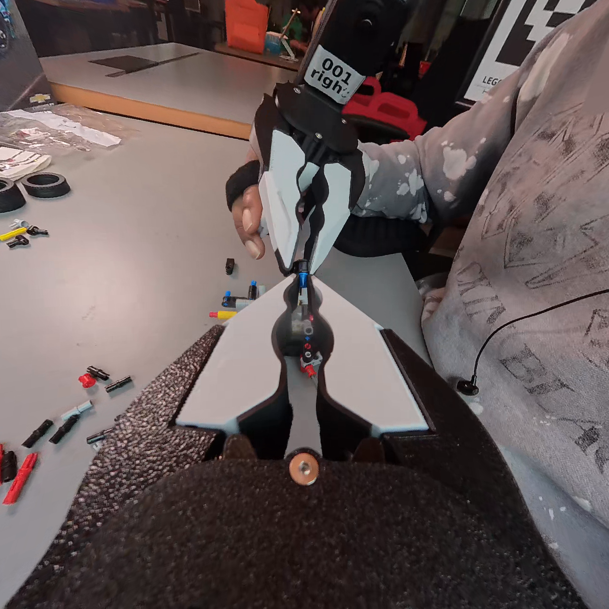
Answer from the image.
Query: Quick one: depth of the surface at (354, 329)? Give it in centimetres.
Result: Roughly 9.5 centimetres from the viewpoint.
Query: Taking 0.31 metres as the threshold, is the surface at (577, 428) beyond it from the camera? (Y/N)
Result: N
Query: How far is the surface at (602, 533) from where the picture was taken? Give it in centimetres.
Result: It's 15.4 centimetres away.
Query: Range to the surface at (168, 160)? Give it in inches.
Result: It's roughly 17.8 inches from the lens.
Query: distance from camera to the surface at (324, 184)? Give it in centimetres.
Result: It's roughly 18.5 centimetres from the lens.
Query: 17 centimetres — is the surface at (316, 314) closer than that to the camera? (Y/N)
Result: Y
